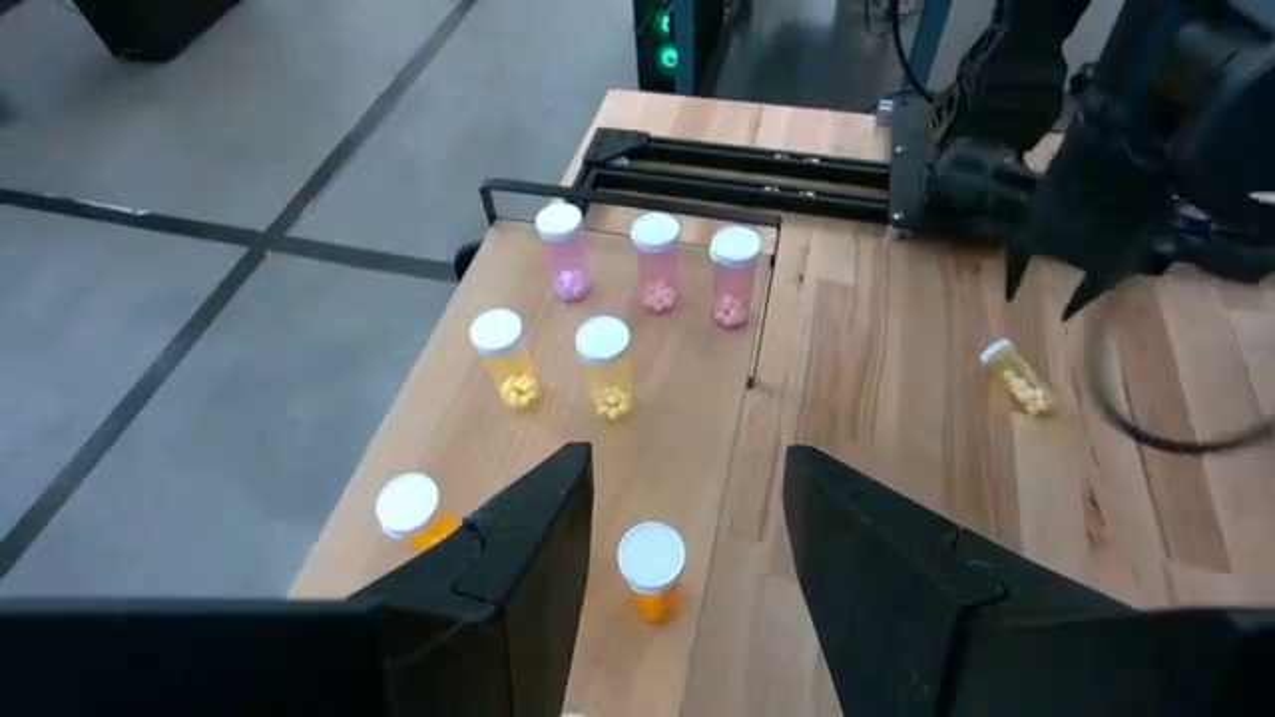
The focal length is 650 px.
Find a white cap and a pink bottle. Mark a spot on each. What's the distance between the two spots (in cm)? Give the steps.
White cap: pixel (652, 548), depth: about 25.3 cm
Pink bottle: pixel (560, 220), depth: about 37.2 cm
Difference across the image: about 16.3 cm
Depth difference = 37.2 - 25.3 = 11.9 cm
Straight-line distance = sqrt(difference across the image^2 + depth difference^2) = sqrt(16.3^2 + 11.9^2) = 20.2 cm
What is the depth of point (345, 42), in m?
2.704
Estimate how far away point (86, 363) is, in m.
1.741
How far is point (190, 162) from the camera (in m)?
2.263
